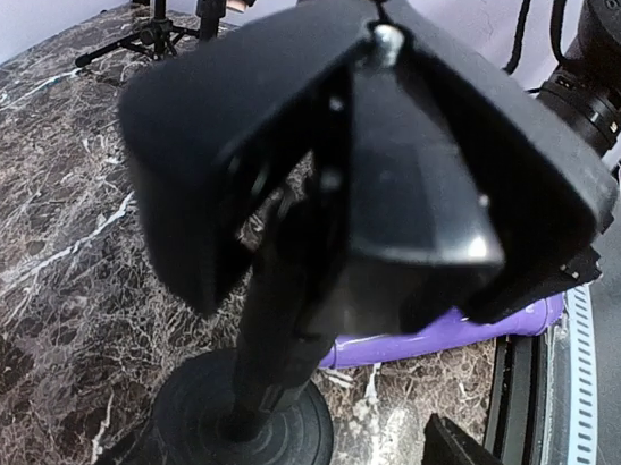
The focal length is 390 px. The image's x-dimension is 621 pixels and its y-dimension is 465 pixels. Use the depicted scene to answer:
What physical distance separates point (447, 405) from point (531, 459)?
87 millimetres

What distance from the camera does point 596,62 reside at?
14.2cm

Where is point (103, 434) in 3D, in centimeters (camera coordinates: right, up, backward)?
(-12.0, -12.0, -18.5)

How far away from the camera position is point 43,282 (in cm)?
23.5

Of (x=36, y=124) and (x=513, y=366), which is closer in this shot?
(x=513, y=366)

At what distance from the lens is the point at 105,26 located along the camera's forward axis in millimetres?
522

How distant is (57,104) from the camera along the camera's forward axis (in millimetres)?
366

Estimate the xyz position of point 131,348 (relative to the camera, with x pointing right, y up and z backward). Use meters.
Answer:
(-0.115, -0.075, -0.225)

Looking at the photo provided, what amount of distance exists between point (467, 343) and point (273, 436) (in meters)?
0.161

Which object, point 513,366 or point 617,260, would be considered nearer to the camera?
point 513,366

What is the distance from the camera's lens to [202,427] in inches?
7.62

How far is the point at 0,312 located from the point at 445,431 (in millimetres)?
282

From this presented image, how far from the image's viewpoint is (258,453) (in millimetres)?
192

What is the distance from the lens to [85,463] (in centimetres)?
17.1

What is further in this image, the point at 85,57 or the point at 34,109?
the point at 85,57

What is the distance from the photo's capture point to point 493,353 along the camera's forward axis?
0.933 feet

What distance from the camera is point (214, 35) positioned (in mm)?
299

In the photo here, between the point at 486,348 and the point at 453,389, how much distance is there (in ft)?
0.172

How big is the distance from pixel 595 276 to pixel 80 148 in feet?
1.420

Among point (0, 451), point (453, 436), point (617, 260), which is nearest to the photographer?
point (453, 436)

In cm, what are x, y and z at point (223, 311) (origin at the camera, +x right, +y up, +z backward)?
(-6.0, -5.4, -25.9)

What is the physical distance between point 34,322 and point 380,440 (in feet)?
0.805

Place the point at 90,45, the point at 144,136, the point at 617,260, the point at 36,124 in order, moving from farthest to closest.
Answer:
the point at 90,45 → the point at 617,260 → the point at 36,124 → the point at 144,136
